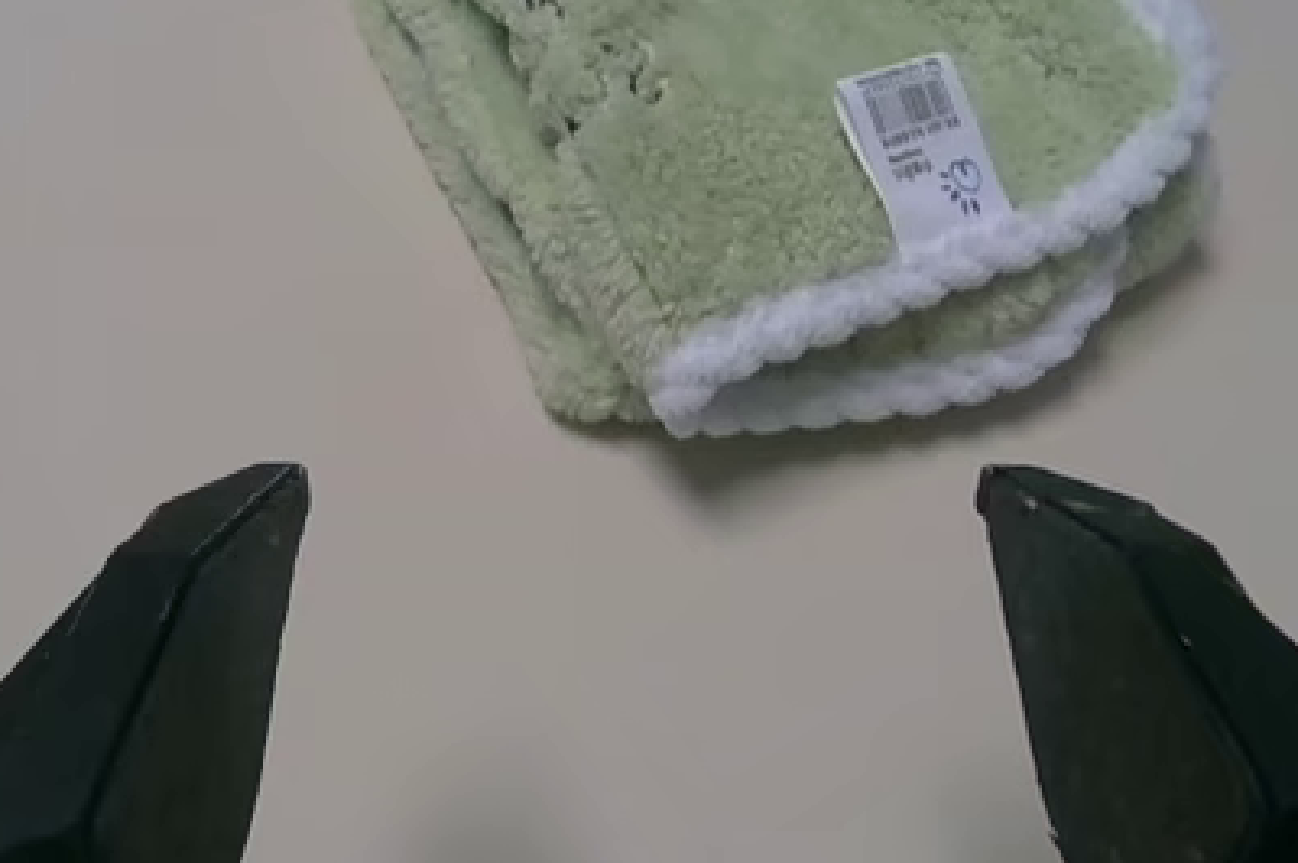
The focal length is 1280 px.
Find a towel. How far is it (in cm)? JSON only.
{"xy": [806, 118], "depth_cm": 21.4}
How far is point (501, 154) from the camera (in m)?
0.239
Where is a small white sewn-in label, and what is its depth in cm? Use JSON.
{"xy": [916, 134], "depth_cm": 21.4}
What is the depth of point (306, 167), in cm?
25.5
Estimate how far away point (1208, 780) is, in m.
0.081
